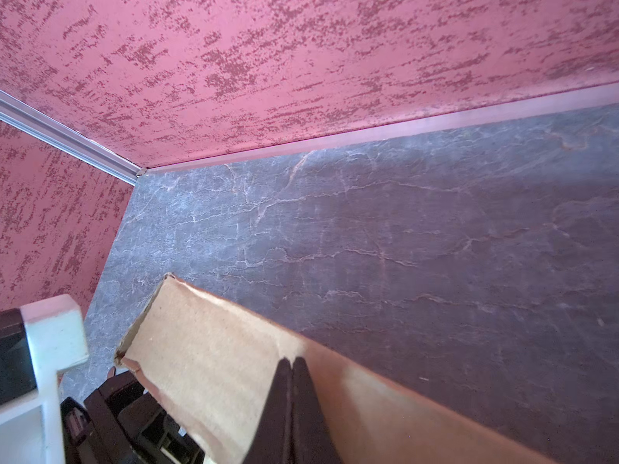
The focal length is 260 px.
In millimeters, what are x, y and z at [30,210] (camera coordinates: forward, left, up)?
(443, 526, 37)

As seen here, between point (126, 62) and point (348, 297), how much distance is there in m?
0.35

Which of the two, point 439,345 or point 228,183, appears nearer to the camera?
point 439,345

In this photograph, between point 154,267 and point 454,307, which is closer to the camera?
point 454,307

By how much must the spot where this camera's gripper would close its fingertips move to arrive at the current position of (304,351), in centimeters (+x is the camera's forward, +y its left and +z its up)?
(0.3, -0.6, 0.7)

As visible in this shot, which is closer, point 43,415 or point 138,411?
point 43,415

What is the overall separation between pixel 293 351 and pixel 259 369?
16mm

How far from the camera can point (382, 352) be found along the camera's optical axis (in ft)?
0.76

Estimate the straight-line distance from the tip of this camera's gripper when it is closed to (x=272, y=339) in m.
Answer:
0.02

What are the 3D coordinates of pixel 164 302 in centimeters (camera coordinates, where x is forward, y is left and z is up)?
(14.4, 8.4, -3.8)

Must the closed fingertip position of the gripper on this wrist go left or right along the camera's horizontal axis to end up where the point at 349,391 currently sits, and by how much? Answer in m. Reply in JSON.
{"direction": "right", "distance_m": 0.021}

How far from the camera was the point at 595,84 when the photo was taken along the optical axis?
232mm

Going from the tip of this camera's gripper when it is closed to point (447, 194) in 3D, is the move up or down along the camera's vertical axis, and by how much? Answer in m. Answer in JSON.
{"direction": "up", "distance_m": 0.081}

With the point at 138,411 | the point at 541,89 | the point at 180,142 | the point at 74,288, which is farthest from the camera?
the point at 74,288

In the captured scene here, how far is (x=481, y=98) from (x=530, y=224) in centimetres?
12.6

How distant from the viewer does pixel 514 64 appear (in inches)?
8.96

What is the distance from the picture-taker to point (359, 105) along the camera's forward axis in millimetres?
297

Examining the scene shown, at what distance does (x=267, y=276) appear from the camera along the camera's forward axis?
1.015ft

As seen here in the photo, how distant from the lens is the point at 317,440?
0.06m

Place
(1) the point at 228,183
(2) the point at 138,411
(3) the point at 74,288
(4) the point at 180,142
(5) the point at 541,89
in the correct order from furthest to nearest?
(3) the point at 74,288
(4) the point at 180,142
(1) the point at 228,183
(5) the point at 541,89
(2) the point at 138,411

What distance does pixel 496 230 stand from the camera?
222 mm

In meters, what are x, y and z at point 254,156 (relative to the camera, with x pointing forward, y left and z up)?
(0.396, 0.087, 0.110)

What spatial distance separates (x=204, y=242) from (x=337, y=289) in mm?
224

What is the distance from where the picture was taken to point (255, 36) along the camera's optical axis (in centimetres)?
23.4

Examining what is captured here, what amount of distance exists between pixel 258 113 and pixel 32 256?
1.667ft

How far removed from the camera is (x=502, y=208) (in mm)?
225

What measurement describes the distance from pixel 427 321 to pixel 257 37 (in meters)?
0.28
